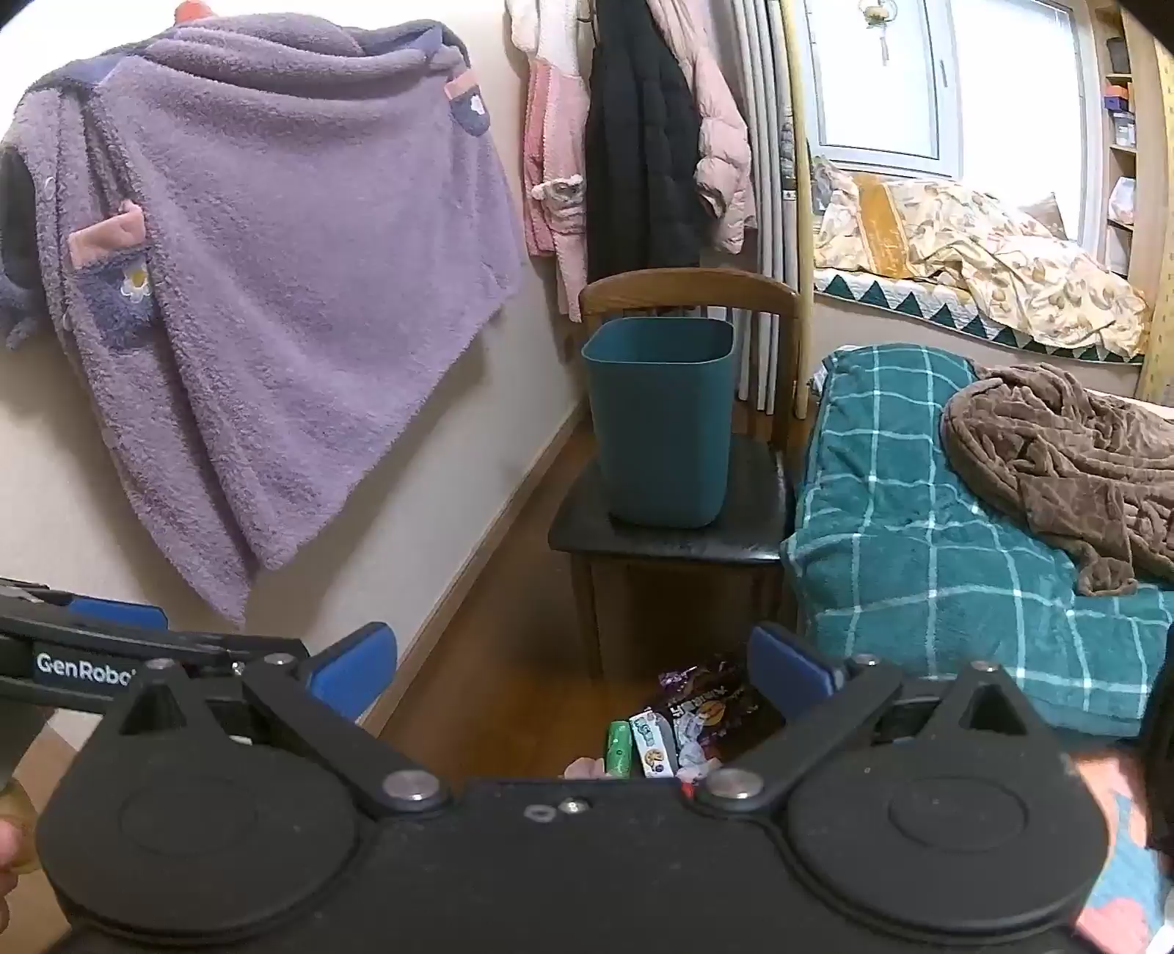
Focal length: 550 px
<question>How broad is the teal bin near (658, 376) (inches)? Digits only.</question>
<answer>7.8</answer>
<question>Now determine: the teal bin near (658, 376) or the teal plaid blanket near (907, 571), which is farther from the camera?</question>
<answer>teal bin</answer>
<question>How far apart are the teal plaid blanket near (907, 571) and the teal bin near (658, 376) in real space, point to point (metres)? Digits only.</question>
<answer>0.404</answer>
